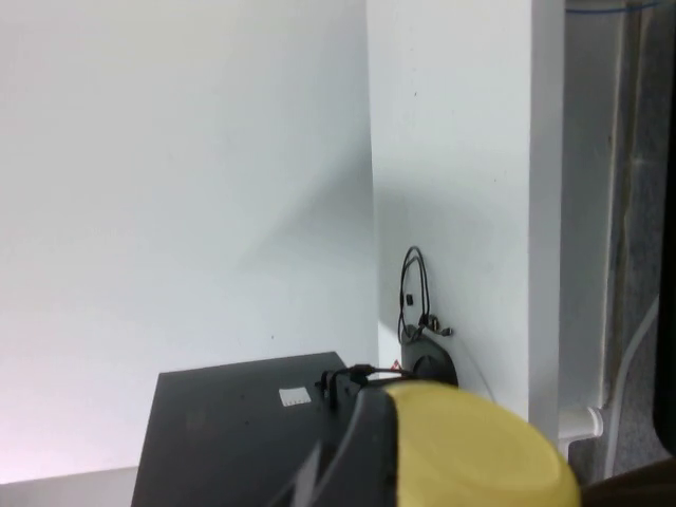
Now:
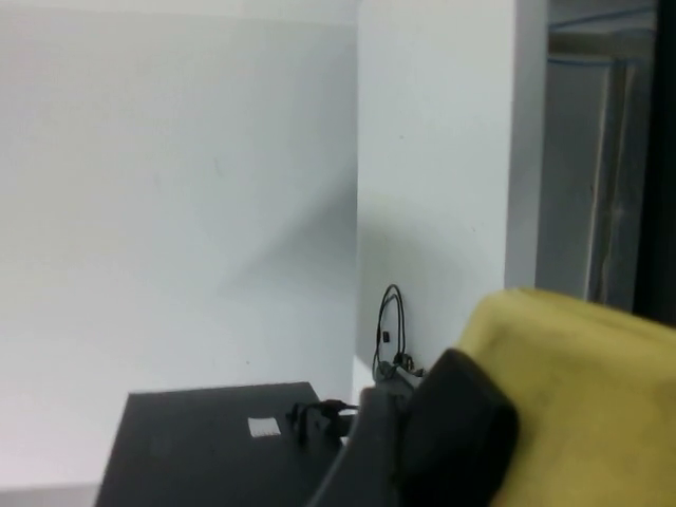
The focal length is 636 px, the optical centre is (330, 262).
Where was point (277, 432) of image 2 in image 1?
[307, 400]
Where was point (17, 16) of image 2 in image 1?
[19, 4]
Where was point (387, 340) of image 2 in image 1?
[410, 303]
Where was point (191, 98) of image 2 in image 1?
[198, 75]
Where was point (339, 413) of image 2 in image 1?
[368, 378]
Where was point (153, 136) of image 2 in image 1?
[163, 116]
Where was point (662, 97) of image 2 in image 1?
out of view
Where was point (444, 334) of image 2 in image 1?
[470, 291]
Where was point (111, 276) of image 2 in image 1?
[132, 259]
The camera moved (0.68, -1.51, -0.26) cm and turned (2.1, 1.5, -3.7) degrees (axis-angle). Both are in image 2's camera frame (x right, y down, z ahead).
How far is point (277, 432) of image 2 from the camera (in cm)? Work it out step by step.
Match in image 1: (307, 400)
Lens distortion: small
Without the rotation = (307, 400) rotated by (-2.1, -1.5, 3.7) degrees = (280, 422)
Parallax in y = 422 - 432 = -10 px
Pixels from centre = 422 - 262 = 160 px
Depth = (focal length × move down - pixels from centre × move ahead) / parallax = (636 × (-1.51) - 160 × (-0.26)) / (-10) = (-960.36 - (-41.6)) / (-10) = -918.76 / (-10) = 91.9 cm
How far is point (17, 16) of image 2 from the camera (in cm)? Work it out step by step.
Match in image 1: (19, 4)
Lens distortion: small
Without the rotation = (19, 4) rotated by (-2.1, -1.5, 3.7) degrees = (20, 8)
Parallax in y = 8 - 16 = -8 px, too small to triangulate
Depth by eye ≈ 120.5 cm
